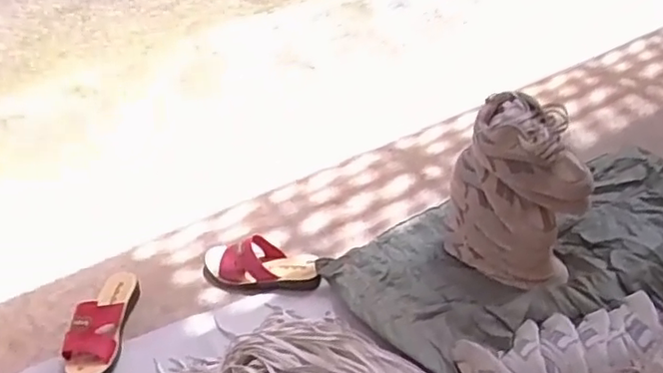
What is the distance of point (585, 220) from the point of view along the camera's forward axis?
1215 millimetres

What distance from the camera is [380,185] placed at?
1.429 meters

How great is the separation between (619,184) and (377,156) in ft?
1.785

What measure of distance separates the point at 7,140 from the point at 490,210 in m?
1.316

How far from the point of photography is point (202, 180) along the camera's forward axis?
165.6 cm

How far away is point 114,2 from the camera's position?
246.4 centimetres

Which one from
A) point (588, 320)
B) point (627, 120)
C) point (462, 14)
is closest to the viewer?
point (588, 320)

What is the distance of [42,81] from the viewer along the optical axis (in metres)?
1.954

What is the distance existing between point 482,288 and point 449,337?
0.515 ft

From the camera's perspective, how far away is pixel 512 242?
1.099 metres

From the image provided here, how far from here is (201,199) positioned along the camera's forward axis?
1625 millimetres

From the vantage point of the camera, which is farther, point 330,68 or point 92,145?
point 330,68

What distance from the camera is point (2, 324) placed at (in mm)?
1153

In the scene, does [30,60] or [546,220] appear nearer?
[546,220]

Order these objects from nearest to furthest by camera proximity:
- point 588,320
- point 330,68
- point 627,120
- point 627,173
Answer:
point 588,320 → point 627,173 → point 627,120 → point 330,68

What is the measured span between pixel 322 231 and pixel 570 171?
0.508 m

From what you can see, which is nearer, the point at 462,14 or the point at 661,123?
the point at 661,123

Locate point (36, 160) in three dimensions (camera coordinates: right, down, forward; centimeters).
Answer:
(-78.2, -7.0, 164.1)

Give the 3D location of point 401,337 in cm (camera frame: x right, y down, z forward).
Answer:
(11.6, 25.0, 102.5)

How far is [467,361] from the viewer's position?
95.5 centimetres

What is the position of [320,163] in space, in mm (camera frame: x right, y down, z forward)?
(-30, -62, 1638)

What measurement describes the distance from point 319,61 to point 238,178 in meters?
0.532

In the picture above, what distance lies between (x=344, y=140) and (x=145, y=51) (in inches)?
33.26
